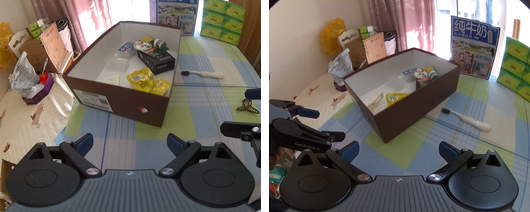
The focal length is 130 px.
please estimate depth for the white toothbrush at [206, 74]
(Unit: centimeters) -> 37.7 centimetres.
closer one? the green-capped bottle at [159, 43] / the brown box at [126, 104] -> The brown box.
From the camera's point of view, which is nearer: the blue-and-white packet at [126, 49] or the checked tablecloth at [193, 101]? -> The checked tablecloth.
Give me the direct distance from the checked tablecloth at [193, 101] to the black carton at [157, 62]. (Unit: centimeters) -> 15.7 centimetres.
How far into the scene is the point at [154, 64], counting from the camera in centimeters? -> 36.9 centimetres.
